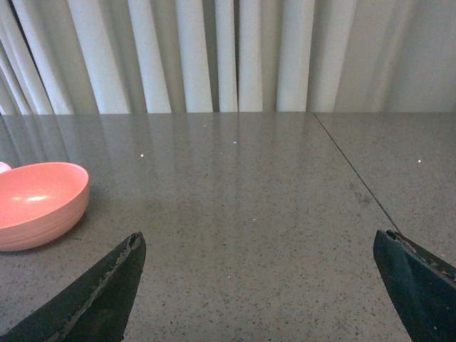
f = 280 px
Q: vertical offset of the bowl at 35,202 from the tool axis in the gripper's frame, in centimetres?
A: Move 14.9 cm down.
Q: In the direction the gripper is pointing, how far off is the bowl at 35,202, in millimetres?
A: Close to 227 mm.
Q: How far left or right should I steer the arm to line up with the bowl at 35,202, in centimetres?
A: My estimate is 26.4 cm to the left.
